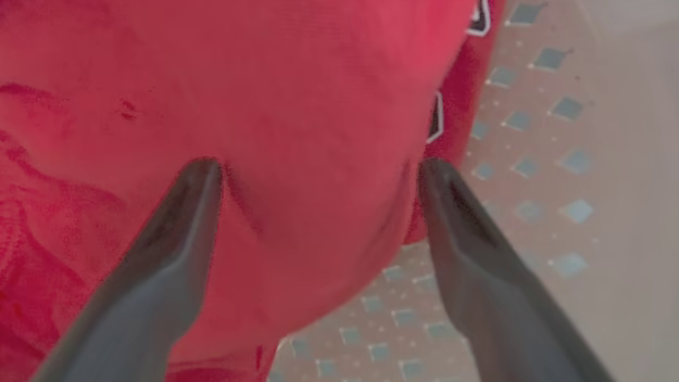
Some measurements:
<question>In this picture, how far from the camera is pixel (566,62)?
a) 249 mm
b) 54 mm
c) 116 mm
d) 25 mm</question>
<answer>c</answer>
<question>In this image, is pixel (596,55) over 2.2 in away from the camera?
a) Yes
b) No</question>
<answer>a</answer>
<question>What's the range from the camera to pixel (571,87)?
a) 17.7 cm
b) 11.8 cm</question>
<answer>b</answer>
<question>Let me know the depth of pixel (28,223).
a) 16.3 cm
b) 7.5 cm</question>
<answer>a</answer>
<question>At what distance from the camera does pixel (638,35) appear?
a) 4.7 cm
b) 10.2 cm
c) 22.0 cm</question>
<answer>b</answer>
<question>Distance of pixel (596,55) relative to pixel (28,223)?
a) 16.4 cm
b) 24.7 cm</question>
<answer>a</answer>
